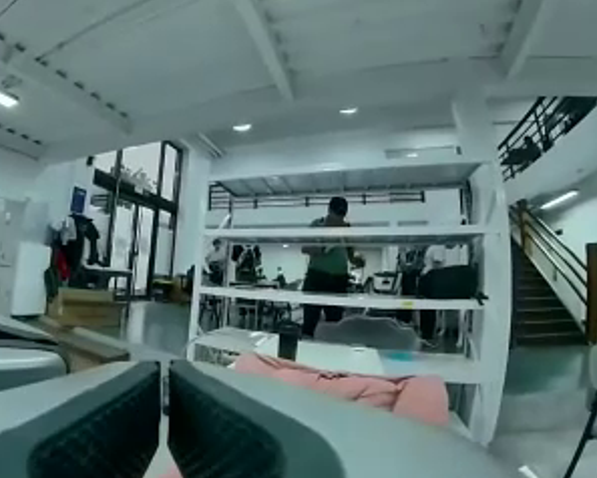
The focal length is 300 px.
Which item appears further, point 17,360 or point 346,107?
point 346,107

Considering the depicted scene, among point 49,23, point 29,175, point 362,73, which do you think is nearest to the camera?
point 49,23

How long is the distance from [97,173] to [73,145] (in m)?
0.86

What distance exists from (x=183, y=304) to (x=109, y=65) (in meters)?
4.05

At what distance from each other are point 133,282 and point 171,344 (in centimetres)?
169.7

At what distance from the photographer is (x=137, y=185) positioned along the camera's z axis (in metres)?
4.25

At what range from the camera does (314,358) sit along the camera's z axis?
56.84 inches

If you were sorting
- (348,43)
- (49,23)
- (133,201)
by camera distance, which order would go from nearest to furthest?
1. (49,23)
2. (348,43)
3. (133,201)

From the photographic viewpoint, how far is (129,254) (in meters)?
4.32

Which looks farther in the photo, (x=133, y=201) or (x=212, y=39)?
(x=133, y=201)

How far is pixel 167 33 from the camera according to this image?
1.86 metres

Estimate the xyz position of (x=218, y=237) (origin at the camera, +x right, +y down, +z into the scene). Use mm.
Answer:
(-571, -3, 2186)

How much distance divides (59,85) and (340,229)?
9.003 feet

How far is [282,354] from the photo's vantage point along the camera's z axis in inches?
47.39

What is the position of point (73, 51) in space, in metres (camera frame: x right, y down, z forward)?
(-1.733, -1.606, 1.765)

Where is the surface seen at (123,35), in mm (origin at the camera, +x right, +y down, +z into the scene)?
(-1211, -1599, 1768)

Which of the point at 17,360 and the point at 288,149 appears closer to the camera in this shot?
the point at 17,360

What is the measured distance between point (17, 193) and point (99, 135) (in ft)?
4.98

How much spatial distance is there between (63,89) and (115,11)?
43.92 inches

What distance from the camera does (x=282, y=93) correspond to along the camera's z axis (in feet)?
8.64

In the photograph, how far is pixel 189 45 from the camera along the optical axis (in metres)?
2.05

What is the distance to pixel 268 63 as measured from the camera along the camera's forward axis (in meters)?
2.21

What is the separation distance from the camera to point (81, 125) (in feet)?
9.60
